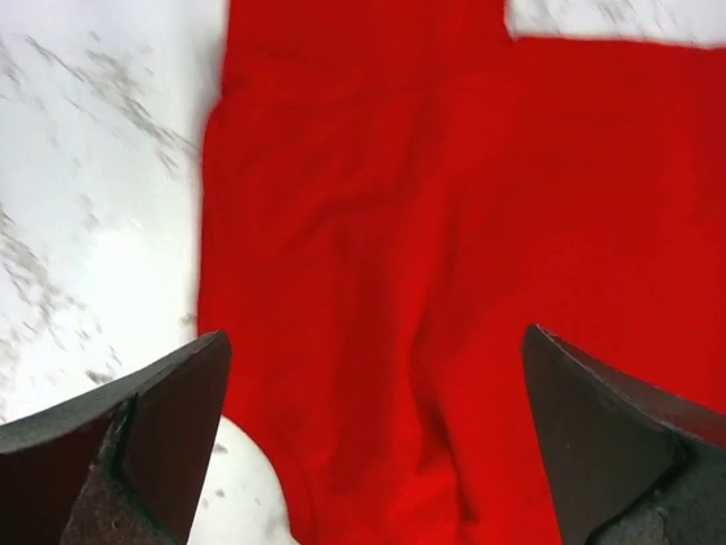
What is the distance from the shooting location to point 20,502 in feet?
0.210

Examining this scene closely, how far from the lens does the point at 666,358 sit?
1.460ft

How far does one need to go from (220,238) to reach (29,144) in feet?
0.368

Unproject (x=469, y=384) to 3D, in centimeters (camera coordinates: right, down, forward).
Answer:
(8.2, 8.6, 38.9)

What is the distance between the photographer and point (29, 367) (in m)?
0.303

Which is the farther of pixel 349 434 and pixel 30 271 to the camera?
pixel 349 434

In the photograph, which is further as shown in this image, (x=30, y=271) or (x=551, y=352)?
(x=30, y=271)

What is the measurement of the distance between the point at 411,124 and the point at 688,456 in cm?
29.8

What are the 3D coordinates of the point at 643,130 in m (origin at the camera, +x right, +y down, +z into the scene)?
(0.220, -0.112, 0.393)

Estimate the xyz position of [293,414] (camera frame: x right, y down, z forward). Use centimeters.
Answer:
(-4.8, 9.8, 35.2)

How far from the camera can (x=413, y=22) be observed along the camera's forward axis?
328 millimetres

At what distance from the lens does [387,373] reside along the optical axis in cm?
36.5

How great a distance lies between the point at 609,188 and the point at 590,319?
10.6cm

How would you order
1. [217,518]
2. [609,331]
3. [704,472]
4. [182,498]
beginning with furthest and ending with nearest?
[609,331], [217,518], [182,498], [704,472]

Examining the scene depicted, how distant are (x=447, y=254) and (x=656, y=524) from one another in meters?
0.291

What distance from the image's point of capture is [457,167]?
354 mm

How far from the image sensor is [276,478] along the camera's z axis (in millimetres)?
361

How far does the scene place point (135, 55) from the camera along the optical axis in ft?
0.954

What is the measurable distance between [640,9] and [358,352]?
13.10 inches

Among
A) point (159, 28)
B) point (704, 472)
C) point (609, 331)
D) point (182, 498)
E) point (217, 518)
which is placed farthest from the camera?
point (609, 331)

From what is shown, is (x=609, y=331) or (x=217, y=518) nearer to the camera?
(x=217, y=518)

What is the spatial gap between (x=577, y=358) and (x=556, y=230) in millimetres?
292

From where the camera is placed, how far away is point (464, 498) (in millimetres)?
406
